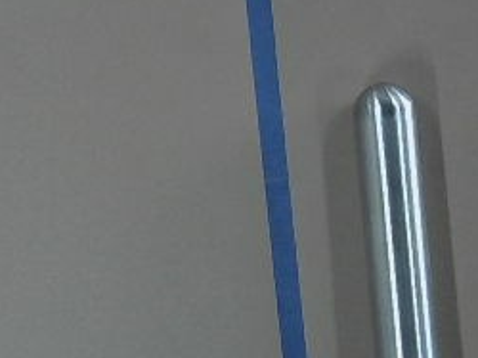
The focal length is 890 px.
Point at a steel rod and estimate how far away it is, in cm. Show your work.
Pixel: (406, 309)
Edges: (376, 332), (437, 327)
Size in the image = √((437 − 376)² + (332 − 327)²) = 61 px
Physical size ≈ 2.4 cm
Depth = focal length × physical size / size in the image = 890 × 2.4 / 61 = 35.0 cm
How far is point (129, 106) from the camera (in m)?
0.352
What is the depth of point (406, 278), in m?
0.347
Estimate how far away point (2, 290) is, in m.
0.357
